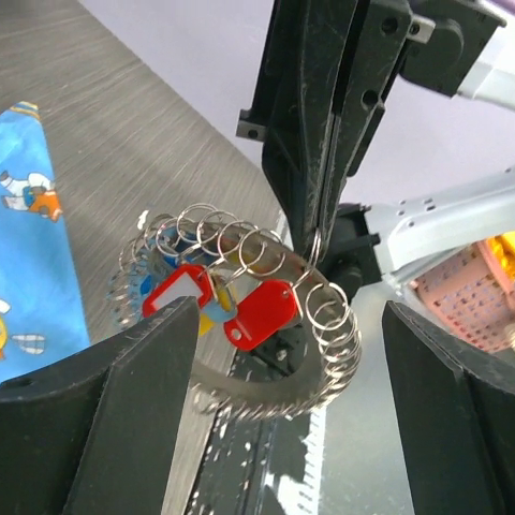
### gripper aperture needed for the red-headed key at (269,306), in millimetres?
22

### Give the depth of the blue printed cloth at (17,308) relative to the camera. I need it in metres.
0.290

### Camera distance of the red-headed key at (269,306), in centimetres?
19.4

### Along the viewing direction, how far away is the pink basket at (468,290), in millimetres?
819

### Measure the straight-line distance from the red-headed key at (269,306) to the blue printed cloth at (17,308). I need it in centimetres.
20.5

